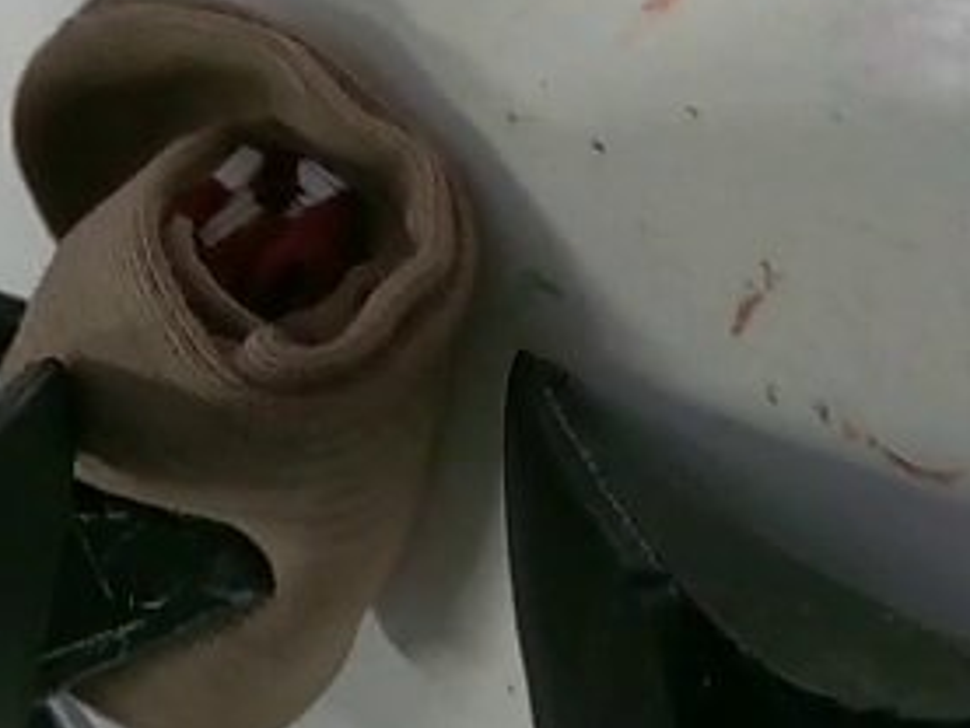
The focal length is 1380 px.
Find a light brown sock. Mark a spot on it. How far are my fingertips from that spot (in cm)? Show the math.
Where the fingertips would meet: pixel (283, 402), depth ~ 14.9 cm
Light brown sock: pixel (292, 432), depth ~ 14.5 cm
Forward = object depth - fingertip depth = 14.5 - 14.9 = -0.4 cm
Right of the fingertips ~ 0.1 cm
Down from the fingertips ~ 0.3 cm
Total distance = sqrt(forward**2 + right**2 + down**2) = sqrt((-0.4)**2 + 0.1**2 + 0.3**2) = 0.5 cm
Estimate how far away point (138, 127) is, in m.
0.18
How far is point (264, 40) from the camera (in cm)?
15.9
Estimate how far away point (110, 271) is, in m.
0.15
